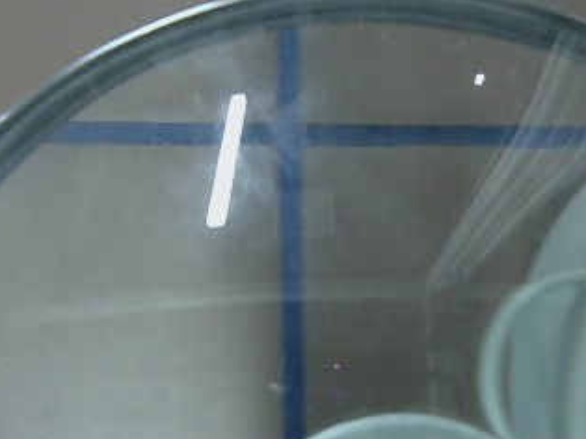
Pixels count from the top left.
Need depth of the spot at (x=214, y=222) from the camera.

40.4 cm

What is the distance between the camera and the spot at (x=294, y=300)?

41.3 cm

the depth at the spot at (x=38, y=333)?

39.4 cm

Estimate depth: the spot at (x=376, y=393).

41.0 cm

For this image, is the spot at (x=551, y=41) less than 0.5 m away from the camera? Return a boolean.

True

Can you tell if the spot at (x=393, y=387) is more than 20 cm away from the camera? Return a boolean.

True

